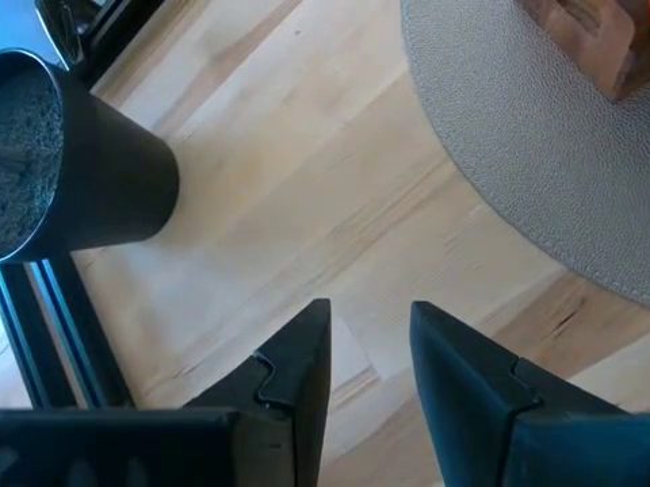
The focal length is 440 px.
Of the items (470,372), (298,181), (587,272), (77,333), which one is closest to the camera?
(470,372)

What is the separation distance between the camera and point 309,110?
273mm

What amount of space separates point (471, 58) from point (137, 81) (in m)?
0.250

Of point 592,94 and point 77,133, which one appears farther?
point 77,133

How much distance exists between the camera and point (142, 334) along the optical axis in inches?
12.45

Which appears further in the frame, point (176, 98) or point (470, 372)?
point (176, 98)

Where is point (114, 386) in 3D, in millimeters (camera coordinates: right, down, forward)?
(-148, 100, 309)

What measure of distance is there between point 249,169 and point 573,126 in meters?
0.188

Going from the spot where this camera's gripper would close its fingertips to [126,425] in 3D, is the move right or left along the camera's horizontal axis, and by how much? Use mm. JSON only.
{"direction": "left", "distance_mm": 29}

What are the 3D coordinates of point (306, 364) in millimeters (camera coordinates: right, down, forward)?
(-3, 20, 71)

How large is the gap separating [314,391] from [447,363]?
0.082 feet

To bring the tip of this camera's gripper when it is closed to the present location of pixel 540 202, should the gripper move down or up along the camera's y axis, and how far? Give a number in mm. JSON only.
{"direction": "up", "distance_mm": 40}

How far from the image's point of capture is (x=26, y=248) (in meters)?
0.232

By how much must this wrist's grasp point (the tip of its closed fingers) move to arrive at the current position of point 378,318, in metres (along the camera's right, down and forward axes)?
(0.017, 0.022, 0.134)

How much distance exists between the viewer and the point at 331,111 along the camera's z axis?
0.876 ft

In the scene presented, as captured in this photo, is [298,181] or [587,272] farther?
[298,181]

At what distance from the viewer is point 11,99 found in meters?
0.259

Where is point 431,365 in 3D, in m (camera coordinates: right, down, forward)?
(0.022, 0.025, 0.088)

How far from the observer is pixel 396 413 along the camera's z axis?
234 millimetres

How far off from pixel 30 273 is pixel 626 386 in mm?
401

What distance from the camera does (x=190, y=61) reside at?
12.64 inches

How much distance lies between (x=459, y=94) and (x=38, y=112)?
236 millimetres

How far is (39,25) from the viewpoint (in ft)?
1.248

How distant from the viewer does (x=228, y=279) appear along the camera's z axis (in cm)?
28.9

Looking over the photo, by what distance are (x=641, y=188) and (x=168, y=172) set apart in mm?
276

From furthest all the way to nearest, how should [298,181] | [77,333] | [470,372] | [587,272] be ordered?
1. [77,333]
2. [298,181]
3. [587,272]
4. [470,372]

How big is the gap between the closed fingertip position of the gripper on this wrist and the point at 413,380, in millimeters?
138
